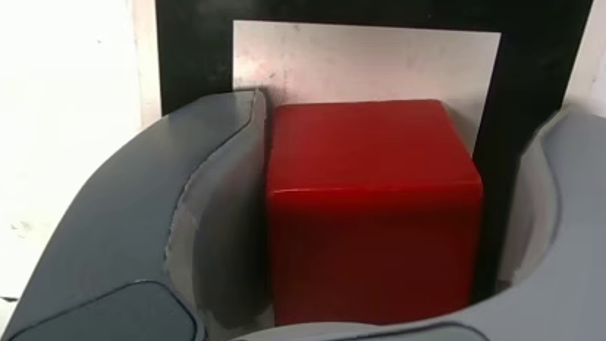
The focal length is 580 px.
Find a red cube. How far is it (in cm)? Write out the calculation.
Position in the image: (371, 182)
Opposite edges: (268, 215), (481, 209)
Apparent size = √((481 − 268)² + (215 − 209)²) = 213 px
Real size ≈ 3.9 cm
Distance from the camera = focal length × real size ÷ apparent size = 580 × 3.9 ÷ 213 = 10.6 cm
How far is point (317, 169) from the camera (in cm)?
11.2
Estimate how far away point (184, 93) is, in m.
0.143
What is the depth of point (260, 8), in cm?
13.1
